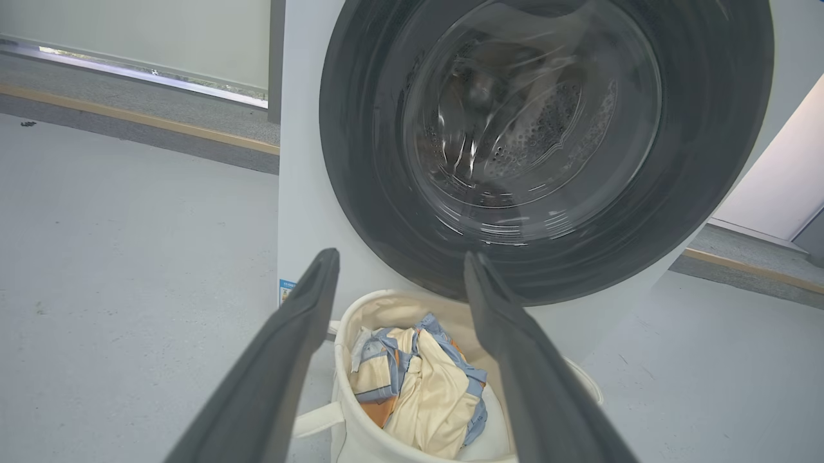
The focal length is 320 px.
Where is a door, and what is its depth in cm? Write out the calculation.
Location: (361, 161)
Endpoints: (323, 152), (749, 152)
Size in the image = 749 − 323 = 426 px
Actual size ≈ 48.3 cm
Distance = focal length × actual size / size in the image = 320 × 48.3 / 426 = 36.3 cm
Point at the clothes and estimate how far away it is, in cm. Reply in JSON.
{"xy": [412, 386], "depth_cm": 42.5}
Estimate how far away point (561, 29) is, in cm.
34.1
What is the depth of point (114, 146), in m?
1.117
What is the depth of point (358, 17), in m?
0.311
